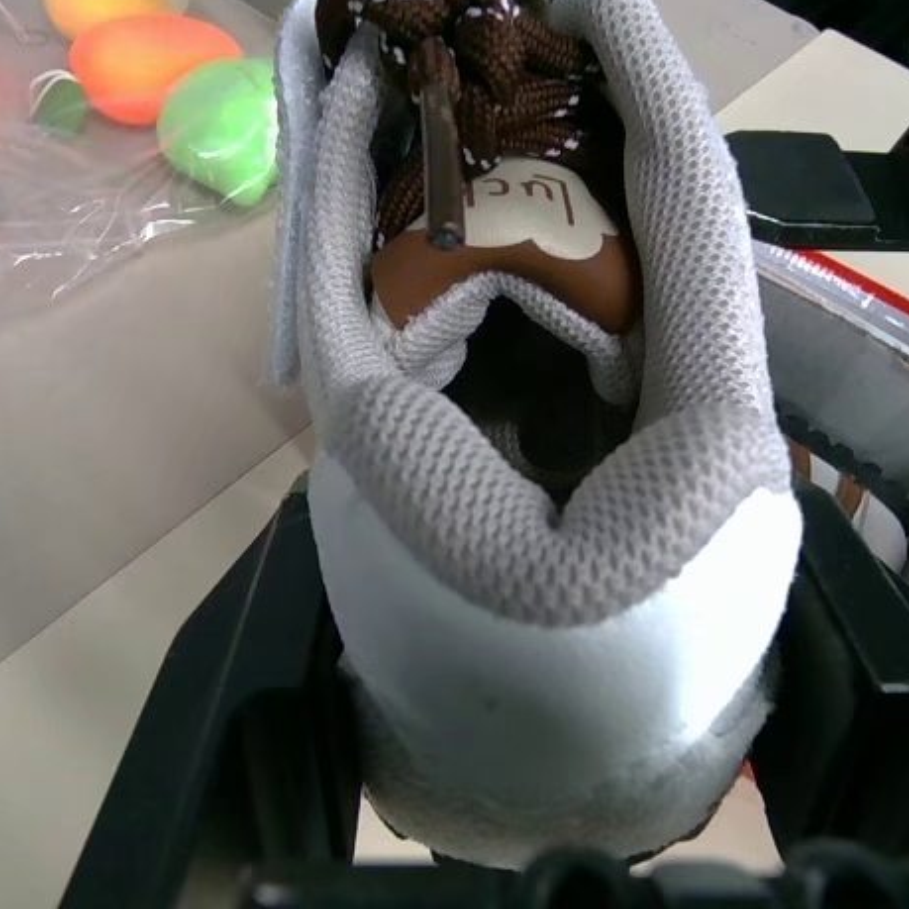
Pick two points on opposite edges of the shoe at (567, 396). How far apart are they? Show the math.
Real span ≈ 3.8 cm
Edges: (320, 440), (764, 361)
Span in pixels = √((764 - 320)² + (440 - 361)²) = 451 px
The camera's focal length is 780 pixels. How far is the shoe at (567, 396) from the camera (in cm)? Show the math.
Depth = focal length × real span / span in pixels = 780 × 3.8 / 451 = 6.6 cm
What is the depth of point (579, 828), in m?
0.063
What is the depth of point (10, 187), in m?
0.347
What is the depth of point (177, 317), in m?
0.347
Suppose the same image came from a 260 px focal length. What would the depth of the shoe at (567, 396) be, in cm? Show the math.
Depth = focal length × real span / span in pixels = 260 × 3.8 / 451 = 2.2 cm
